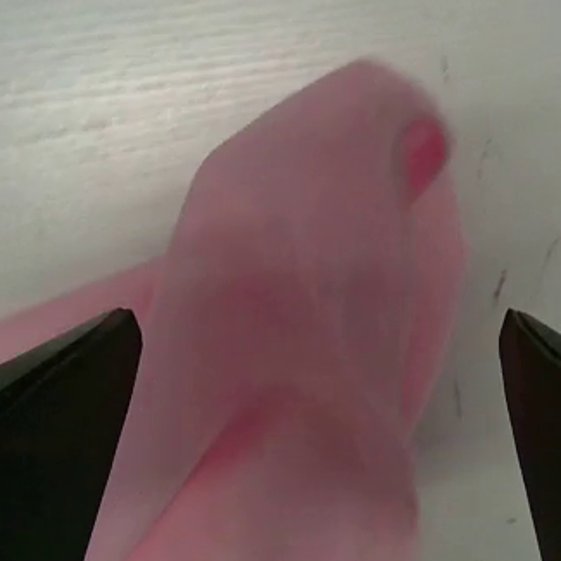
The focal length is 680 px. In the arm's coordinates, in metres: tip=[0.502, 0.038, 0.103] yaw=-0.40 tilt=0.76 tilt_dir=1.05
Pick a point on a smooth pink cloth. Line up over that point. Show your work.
Smooth pink cloth: pixel (296, 309)
Where the gripper would land: (302, 270)
Offset right in the image ≈ -0.003 m
Offset up in the image ≈ -0.013 m
Image right, in the arm's axes = (cos(yaw), sin(yaw)) = (cos(-0.40), sin(-0.40)) = (0.921, -0.389)
Image up, in the arm's axes = (-sin(yaw), cos(yaw)) = (0.389, 0.921)
Move = offset right × image right + offset up × image up = -0.003 × (0.921, -0.389) + (-0.013) × (0.389, 0.921) = (-0.008, -0.011) m
New position = tip + move = (0.502, 0.038) + (-0.008, -0.011) = (0.494, 0.027) m
Distance to move = √((-0.008)² + (-0.011)²) = 0.014 m
Lined up before the move (within 0.02 m)? 0.014 < 0.02, so yes
